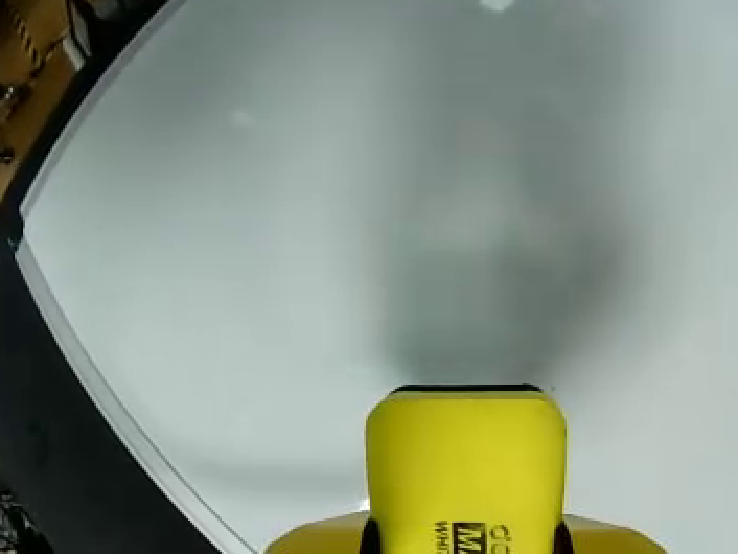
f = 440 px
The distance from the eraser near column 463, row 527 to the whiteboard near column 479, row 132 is 149 millimetres.
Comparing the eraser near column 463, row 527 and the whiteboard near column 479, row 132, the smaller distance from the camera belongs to the eraser.
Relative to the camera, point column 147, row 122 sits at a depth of 212 millimetres.
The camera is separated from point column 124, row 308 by 207 millimetres.
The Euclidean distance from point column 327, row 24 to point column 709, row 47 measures 193 millimetres.
